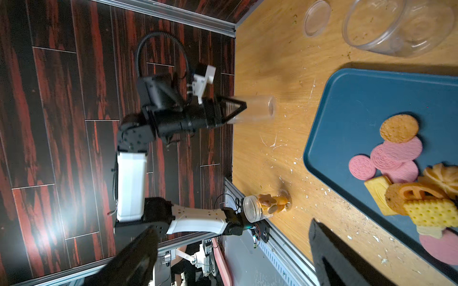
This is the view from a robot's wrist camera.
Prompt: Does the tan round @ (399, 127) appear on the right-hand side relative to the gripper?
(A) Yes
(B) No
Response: (A)

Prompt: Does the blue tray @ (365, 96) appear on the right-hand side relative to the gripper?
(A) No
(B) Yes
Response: (B)

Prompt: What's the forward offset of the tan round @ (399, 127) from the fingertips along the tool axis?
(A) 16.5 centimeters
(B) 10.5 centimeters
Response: (A)

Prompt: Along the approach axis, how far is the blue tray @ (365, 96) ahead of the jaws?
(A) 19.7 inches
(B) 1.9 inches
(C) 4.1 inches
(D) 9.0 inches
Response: (D)

